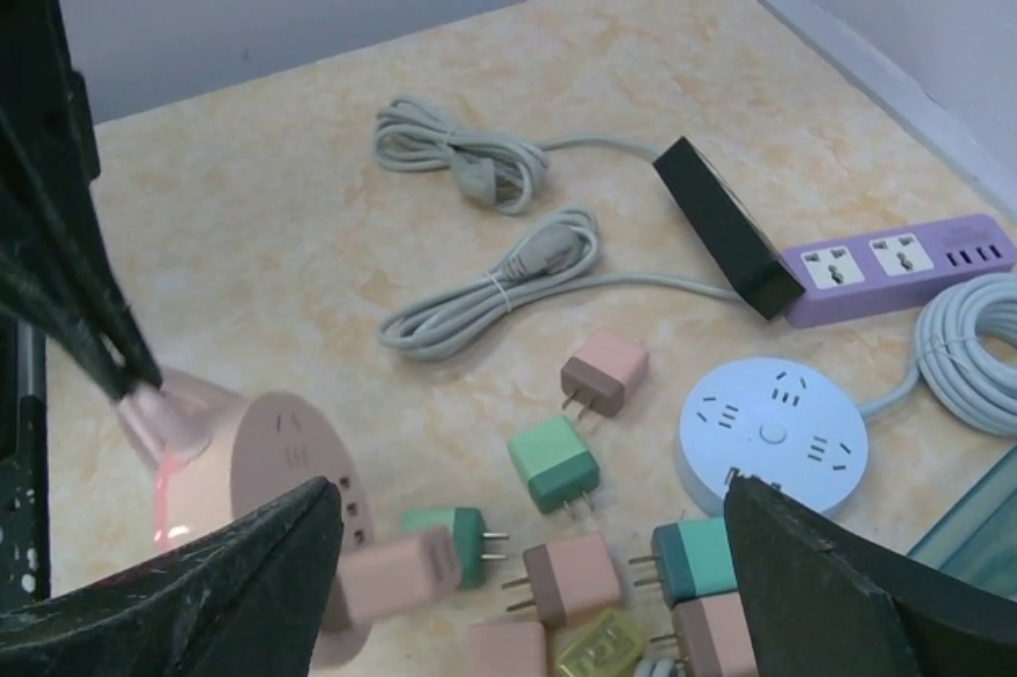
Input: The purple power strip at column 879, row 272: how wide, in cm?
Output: Roughly 5.5 centimetres.
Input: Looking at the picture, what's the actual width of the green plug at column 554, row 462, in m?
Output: Roughly 0.042 metres.
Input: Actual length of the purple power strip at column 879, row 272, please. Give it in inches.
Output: About 5.9 inches, I think.
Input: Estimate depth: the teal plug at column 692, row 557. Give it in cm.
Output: Maybe 37.4 centimetres.
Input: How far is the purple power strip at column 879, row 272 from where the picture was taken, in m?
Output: I'd say 0.469 metres.
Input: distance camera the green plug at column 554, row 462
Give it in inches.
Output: Around 16.1 inches.
